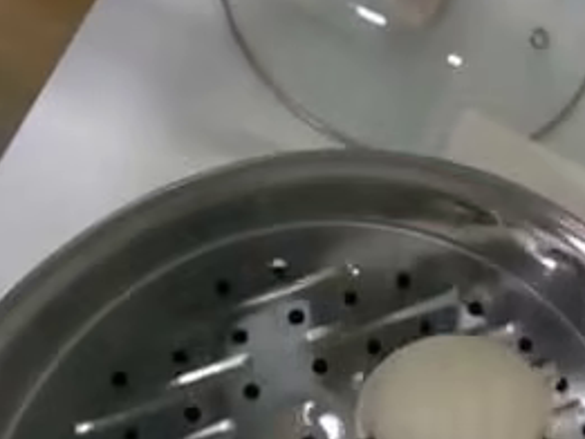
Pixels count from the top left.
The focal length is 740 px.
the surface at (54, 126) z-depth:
49.8 cm
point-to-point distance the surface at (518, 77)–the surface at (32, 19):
106.1 cm
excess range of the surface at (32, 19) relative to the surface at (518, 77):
85.2 cm
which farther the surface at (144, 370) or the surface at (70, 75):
The surface at (70, 75)
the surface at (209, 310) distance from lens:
29.2 cm
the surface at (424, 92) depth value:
50.9 cm
